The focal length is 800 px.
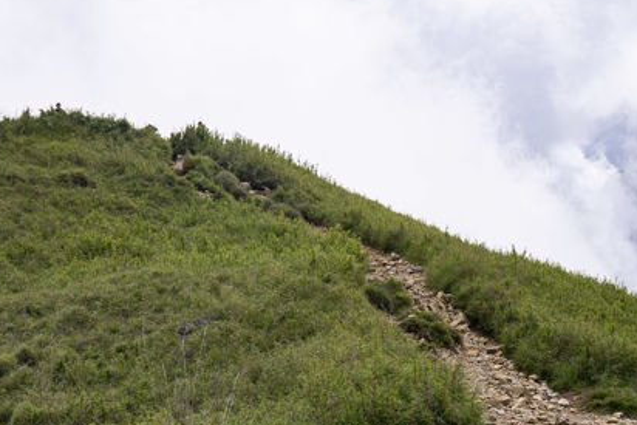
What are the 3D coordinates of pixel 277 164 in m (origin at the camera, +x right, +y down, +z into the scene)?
(-1.54, -1.69, 28.75)

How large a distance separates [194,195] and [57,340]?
34.7 feet

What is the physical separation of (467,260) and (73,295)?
30.1ft

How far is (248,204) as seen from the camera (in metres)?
24.7

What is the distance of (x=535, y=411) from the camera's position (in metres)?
11.3

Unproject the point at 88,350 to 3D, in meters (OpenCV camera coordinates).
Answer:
(-4.32, 2.59, 14.61)

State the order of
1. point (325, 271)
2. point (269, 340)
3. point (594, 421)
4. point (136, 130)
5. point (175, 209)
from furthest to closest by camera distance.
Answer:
point (136, 130) > point (175, 209) > point (325, 271) > point (269, 340) > point (594, 421)

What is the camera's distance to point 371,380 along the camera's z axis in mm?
9679

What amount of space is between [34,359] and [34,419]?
8.37ft

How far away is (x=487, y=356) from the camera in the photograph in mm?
14489

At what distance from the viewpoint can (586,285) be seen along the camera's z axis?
19.4 metres

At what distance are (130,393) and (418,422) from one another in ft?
17.6

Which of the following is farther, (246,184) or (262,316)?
(246,184)

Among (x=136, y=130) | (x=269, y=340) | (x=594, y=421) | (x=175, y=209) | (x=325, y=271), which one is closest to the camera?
(x=594, y=421)

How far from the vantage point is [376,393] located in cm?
912

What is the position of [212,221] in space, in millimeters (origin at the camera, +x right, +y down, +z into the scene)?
(-3104, 288, 22963)

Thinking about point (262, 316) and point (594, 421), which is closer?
point (594, 421)

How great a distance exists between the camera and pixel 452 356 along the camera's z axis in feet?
47.3

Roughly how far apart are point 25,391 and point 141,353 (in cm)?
209

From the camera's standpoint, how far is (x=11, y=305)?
1714 centimetres

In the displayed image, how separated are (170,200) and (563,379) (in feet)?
49.7

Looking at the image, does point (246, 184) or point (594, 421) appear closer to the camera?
point (594, 421)

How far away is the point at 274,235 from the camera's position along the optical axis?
21347mm
